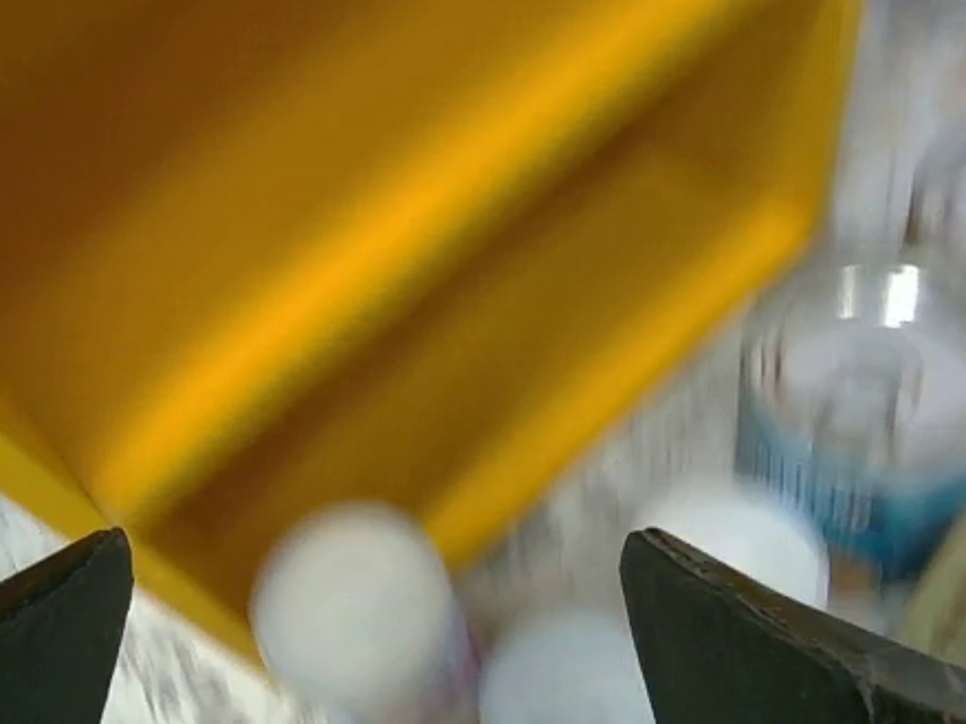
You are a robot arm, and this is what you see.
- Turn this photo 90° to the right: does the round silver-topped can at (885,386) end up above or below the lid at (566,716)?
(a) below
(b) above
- a
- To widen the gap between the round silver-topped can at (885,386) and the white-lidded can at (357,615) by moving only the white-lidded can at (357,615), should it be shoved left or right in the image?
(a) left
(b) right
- a
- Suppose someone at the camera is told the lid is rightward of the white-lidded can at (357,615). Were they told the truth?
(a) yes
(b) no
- a
